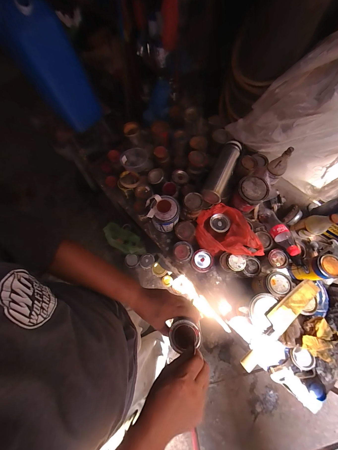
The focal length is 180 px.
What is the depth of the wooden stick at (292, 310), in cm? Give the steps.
Opposite edges: (313, 281), (266, 333)
Physical span ≈ 19.1 cm
Apparent span = sqrt((313 - 266)^2 + (333 - 281)^2) = 70 px
Depth = focal length * physical span / apparent span = 180 * 19.1 / 70 = 49.1 cm
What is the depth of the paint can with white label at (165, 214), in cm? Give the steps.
Opposite edges: (164, 195), (164, 233)
Physical span ≈ 13.7 cm
Apparent span = 233 - 195 = 38 px
Depth = focal length * physical span / apparent span = 180 * 13.7 / 38 = 64.9 cm
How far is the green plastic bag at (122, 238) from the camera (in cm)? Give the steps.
Opposite edges: (103, 228), (145, 253)
Physical span ≈ 34.1 cm
Apparent span = sqrt((145 - 103)^2 + (253 - 228)^2) = 49 px
Depth = focal length * physical span / apparent span = 180 * 34.1 / 49 = 125.3 cm
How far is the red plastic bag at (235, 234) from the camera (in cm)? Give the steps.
Opposite edges: (195, 238), (258, 238)
Physical span ≈ 22.2 cm
Apparent span = 258 - 195 = 63 px
Depth = focal length * physical span / apparent span = 180 * 22.2 / 63 = 63.4 cm
